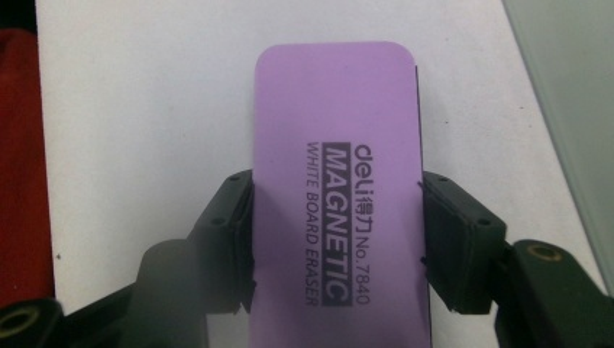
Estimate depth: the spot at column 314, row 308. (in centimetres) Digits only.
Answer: 7.7
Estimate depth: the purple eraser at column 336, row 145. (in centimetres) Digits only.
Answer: 8.1
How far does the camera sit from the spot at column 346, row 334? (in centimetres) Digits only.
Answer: 7.6
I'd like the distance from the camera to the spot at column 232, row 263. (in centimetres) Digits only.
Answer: 6.8
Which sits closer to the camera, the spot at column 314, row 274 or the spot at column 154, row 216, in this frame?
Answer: spot at column 314, row 274
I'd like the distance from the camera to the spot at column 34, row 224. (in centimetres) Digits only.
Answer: 18.7
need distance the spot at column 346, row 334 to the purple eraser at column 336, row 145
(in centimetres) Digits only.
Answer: 4.7
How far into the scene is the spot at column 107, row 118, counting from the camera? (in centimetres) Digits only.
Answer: 13.0
